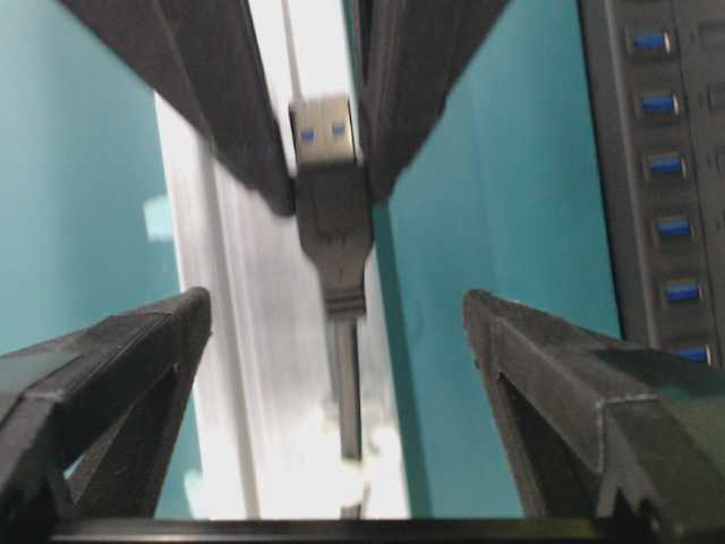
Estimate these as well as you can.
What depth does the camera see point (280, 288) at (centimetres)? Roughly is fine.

23 centimetres.

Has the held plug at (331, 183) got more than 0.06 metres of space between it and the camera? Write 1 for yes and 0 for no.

1

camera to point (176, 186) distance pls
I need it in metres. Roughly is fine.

0.22 metres.

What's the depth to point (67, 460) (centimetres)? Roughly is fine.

9 centimetres.

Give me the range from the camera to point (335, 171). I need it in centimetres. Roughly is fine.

13 centimetres.

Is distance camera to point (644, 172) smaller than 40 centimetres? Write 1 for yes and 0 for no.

1

